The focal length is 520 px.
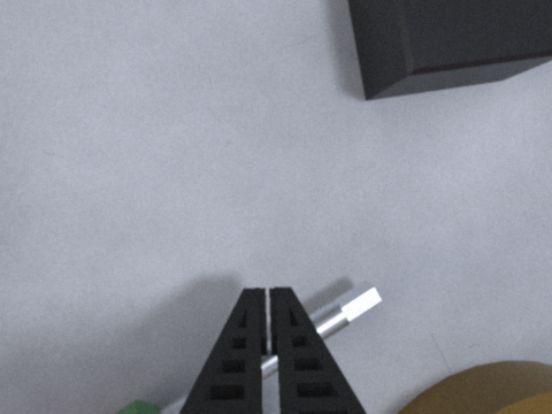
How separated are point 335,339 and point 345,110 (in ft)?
0.198

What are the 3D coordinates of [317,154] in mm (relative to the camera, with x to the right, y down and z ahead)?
(11, -14, 137)

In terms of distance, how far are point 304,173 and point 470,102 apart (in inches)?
2.06

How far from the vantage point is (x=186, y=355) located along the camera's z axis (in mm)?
129

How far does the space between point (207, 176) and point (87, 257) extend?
35 millimetres

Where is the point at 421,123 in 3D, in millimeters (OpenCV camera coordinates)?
(40, -23, 144)

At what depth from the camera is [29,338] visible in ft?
0.397

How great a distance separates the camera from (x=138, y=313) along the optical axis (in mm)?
127

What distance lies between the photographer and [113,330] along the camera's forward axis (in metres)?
0.125

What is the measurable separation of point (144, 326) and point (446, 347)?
8.1cm

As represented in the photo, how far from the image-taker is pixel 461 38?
117 mm

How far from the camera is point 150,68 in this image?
12.9 cm

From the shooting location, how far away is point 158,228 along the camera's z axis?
0.128 metres

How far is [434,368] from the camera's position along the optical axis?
0.143 metres

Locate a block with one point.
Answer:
[451,41]
